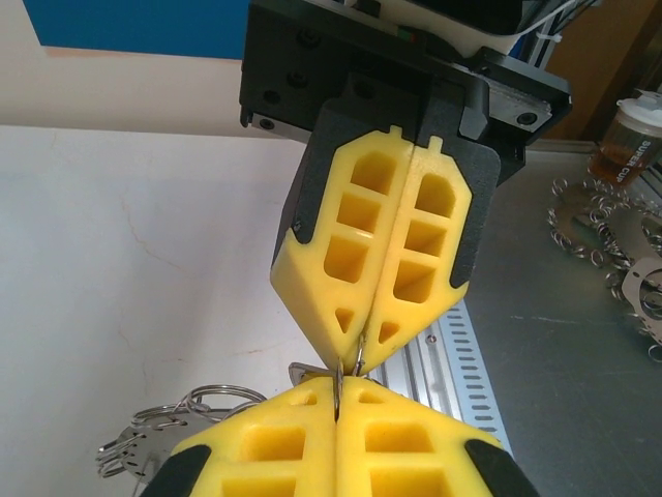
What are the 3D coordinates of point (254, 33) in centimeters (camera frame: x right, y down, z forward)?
(-2.0, -5.7, 10.8)

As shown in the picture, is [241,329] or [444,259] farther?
[241,329]

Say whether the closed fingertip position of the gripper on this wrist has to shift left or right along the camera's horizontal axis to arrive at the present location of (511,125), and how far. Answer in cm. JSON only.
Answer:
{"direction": "right", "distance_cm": 5.8}

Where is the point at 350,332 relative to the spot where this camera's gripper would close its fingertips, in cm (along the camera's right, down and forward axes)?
(0.3, -1.4, 0.9)

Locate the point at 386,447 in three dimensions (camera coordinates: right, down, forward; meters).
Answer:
(0.010, 0.036, 0.073)

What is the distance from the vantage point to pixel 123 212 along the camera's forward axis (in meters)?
0.566

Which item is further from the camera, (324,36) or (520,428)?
(520,428)

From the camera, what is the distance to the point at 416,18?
0.390 feet

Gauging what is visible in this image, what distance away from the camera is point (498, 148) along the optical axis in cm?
14.1

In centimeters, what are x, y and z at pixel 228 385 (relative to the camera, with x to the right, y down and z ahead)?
(-10.2, 13.6, 40.1)

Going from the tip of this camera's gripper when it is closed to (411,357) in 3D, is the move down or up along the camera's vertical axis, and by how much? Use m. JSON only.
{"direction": "down", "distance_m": 0.084}

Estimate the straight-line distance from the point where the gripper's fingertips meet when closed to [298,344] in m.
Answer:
0.357

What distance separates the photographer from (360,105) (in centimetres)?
10.5

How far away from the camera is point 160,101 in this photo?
706 mm

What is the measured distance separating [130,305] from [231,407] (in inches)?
6.79

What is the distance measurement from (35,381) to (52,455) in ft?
0.263

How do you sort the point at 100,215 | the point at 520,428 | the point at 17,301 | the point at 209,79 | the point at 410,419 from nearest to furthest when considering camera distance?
1. the point at 410,419
2. the point at 520,428
3. the point at 17,301
4. the point at 100,215
5. the point at 209,79

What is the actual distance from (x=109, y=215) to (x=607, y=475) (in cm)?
64.4

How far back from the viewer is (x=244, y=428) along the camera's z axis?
70 millimetres

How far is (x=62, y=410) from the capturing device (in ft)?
1.225

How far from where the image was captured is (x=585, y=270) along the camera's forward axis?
552 millimetres

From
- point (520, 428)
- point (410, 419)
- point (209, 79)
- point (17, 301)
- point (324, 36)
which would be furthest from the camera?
point (209, 79)

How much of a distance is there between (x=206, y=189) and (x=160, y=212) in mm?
77

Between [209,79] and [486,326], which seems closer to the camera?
[486,326]

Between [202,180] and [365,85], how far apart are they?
565mm

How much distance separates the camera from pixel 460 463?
0.059m

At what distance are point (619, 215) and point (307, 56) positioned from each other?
27.03 inches
